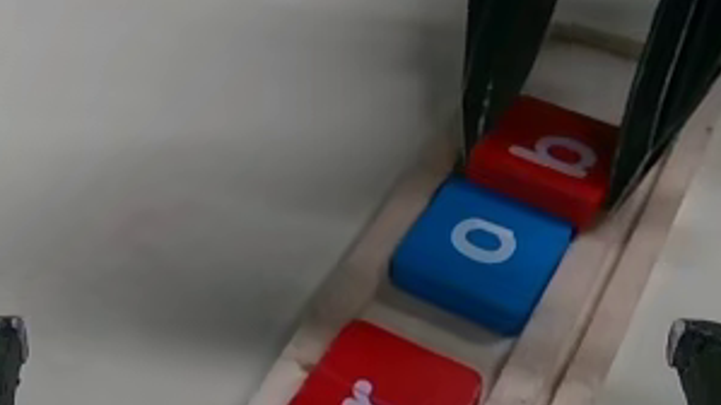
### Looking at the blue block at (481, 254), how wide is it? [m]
0.033 m, roughly.

